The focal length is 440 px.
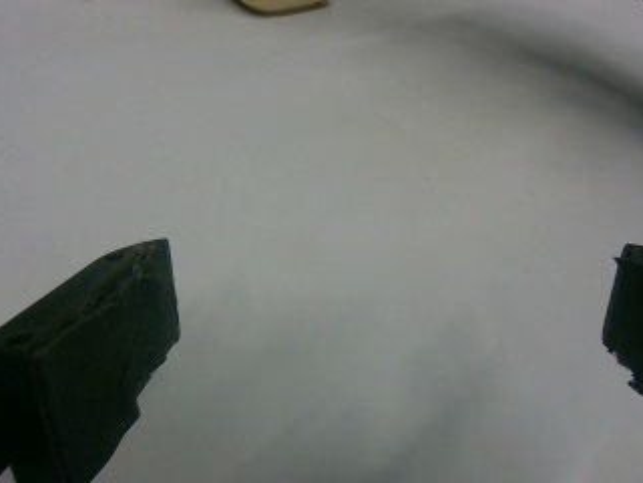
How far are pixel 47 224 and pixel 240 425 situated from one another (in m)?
0.108

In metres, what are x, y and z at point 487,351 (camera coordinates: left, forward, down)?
(-0.063, 0.160, 0.041)

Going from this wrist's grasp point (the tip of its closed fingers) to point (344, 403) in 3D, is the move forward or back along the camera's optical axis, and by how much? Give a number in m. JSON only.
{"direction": "forward", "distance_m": 0.029}

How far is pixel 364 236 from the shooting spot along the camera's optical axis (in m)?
0.189

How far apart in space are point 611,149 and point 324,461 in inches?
10.13

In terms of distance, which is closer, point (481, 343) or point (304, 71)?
point (481, 343)

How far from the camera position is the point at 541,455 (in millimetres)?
138

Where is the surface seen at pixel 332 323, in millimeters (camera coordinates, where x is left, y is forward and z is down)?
(-4, 160, 30)

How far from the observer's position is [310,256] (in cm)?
17.8

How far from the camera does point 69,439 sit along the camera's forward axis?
0.196ft

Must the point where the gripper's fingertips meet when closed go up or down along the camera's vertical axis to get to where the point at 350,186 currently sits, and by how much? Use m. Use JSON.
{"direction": "up", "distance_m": 0.034}

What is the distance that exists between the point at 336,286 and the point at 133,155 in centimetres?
11.2

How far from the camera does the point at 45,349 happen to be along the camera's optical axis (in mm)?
56

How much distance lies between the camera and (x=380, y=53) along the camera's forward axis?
30.1 cm

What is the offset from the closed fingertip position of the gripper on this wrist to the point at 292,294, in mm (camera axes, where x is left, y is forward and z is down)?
(28, 53, 12)

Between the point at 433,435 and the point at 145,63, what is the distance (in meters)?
0.241

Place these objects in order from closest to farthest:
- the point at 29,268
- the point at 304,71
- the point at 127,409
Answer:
the point at 127,409 → the point at 29,268 → the point at 304,71

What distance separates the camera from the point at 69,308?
63 millimetres

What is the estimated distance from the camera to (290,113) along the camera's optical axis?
0.240 m

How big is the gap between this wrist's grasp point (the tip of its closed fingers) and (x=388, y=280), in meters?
0.064

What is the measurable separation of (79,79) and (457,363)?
23.2 cm

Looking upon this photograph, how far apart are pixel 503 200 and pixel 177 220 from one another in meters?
0.156

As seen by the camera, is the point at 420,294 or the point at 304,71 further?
the point at 304,71

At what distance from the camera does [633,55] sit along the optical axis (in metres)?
0.368

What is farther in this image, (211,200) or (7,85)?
(7,85)

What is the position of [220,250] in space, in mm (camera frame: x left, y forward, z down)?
(40, 175, 4)

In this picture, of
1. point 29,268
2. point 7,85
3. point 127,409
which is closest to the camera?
point 127,409
